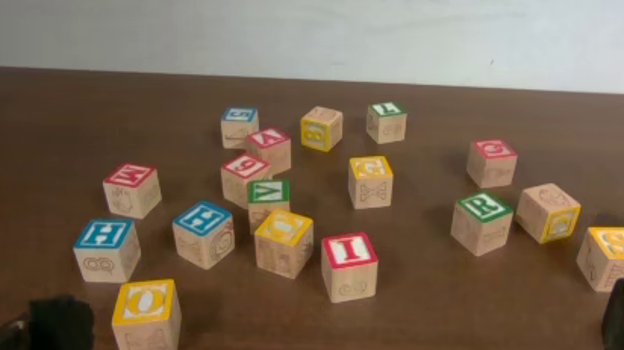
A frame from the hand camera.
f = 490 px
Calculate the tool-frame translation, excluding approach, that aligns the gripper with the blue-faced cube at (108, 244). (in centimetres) 14.5 to the left / 12.5 down
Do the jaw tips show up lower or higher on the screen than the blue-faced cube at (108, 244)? lower
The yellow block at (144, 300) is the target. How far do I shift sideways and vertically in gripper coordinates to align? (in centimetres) 10.6 to the left / 12.8 down
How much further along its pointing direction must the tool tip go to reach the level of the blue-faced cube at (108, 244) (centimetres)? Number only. 18.5
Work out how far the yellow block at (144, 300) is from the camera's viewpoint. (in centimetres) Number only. 27.7
